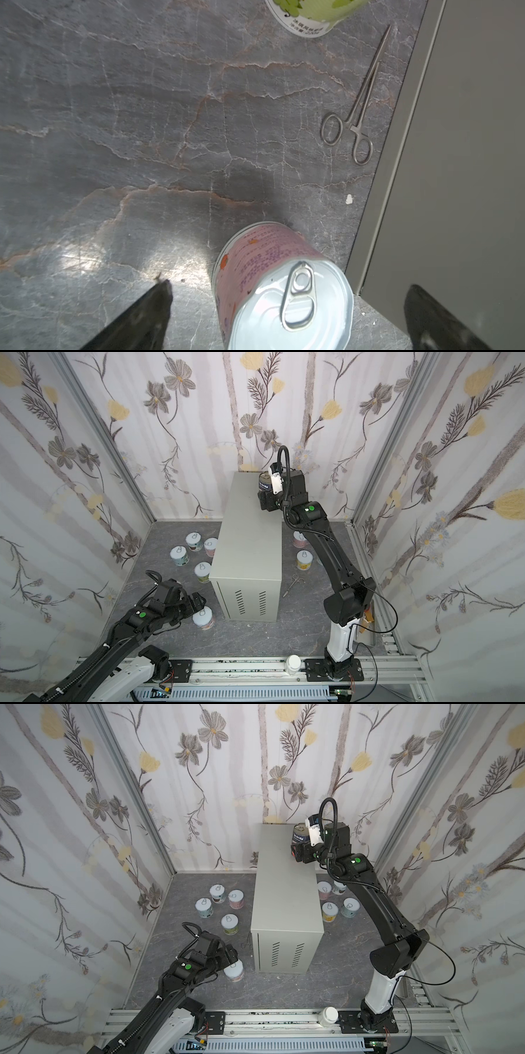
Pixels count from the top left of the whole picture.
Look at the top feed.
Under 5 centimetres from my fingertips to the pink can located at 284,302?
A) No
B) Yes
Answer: B
